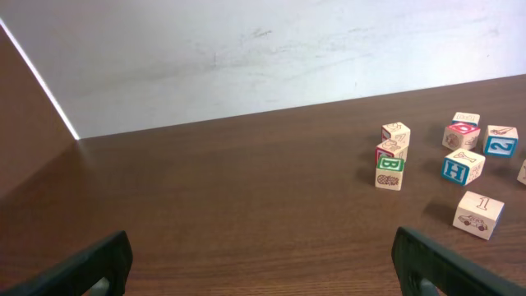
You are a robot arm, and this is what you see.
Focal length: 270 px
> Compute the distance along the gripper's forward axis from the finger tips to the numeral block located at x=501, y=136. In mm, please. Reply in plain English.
I'd say 248mm.
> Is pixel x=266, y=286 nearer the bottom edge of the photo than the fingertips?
Yes.
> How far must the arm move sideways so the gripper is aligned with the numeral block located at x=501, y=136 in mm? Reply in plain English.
312mm right, approximately.
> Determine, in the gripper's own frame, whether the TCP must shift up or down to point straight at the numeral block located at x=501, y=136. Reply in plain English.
Move down.
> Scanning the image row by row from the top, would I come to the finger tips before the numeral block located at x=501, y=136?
No.
